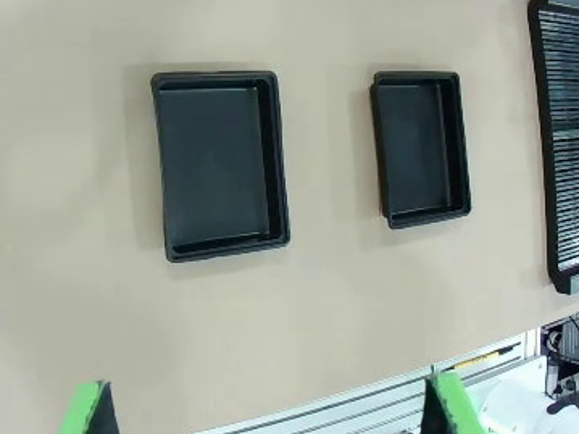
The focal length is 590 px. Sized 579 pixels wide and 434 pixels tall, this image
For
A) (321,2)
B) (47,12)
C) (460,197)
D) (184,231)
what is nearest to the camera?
(47,12)

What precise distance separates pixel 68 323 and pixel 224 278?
176 millimetres

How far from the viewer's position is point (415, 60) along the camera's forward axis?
0.730 metres

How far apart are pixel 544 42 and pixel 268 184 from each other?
1.675 ft

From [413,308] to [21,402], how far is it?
1.627 feet

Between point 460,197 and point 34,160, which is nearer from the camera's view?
point 34,160

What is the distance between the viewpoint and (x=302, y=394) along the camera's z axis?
0.686 meters

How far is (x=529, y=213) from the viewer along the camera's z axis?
0.847 metres

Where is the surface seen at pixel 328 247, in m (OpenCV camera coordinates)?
(0.046, 0.036, 0.688)

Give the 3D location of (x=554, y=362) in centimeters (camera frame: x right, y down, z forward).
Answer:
(109.5, 59.9, 218.6)

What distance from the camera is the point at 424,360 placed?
0.770 m

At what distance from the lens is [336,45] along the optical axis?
2.216 feet

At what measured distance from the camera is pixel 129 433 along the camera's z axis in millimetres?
593

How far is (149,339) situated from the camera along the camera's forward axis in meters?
0.597

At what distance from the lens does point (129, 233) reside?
58.2cm

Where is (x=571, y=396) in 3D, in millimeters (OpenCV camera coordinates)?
(1213, 766, 2213)

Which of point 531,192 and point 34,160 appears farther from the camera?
point 531,192

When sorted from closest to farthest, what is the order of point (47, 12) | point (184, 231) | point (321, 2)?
point (47, 12) < point (184, 231) < point (321, 2)

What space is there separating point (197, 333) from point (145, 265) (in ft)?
0.316

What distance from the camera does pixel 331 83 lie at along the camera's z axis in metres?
0.676

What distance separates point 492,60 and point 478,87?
0.054 metres

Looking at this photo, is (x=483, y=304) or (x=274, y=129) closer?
(x=274, y=129)

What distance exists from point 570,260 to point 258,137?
0.563 meters
